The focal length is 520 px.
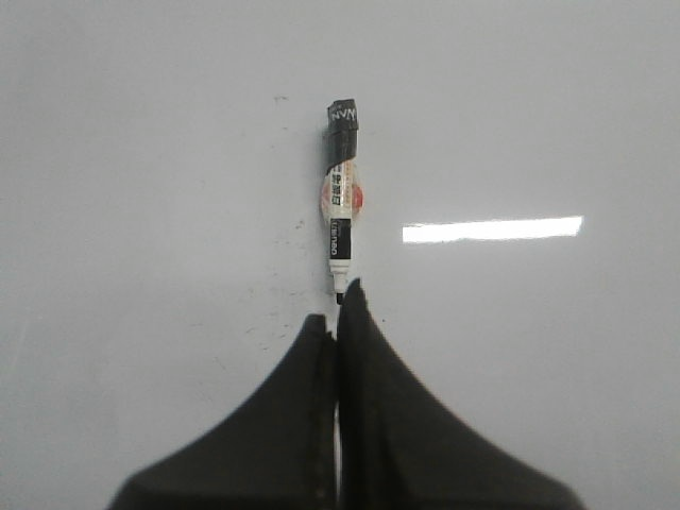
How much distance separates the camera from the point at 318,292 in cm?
37.0

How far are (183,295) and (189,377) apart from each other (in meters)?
0.058

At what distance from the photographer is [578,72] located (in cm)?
36.7

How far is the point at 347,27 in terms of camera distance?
14.83 inches

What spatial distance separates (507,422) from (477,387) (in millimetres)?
30

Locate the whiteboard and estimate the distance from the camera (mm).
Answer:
[129, 159], 381 mm

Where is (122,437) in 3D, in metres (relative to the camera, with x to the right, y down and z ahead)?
(-0.153, 0.145, 0.369)

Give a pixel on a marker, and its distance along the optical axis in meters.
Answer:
(340, 191), 0.347 meters

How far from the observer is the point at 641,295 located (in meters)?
0.358

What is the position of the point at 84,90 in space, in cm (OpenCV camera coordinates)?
(-18.8, -10.3, 38.5)

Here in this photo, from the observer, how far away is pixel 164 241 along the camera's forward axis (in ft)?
1.236

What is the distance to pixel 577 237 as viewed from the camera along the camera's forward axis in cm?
36.2

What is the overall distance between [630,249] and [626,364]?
7.8 centimetres

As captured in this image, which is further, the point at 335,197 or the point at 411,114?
the point at 411,114

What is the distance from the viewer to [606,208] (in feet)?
1.189

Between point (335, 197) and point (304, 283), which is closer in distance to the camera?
point (335, 197)

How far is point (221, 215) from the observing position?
0.376 m

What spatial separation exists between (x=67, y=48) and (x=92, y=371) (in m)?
0.236
